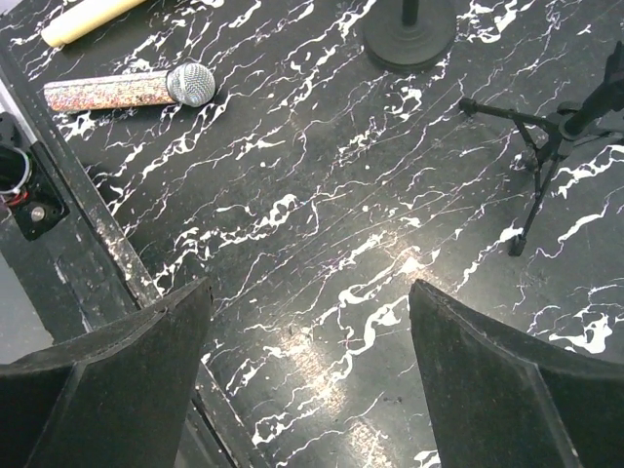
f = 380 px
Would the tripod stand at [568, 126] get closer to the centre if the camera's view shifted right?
yes
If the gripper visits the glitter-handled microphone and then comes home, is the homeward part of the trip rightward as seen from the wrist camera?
yes
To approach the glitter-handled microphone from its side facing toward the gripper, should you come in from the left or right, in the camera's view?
right
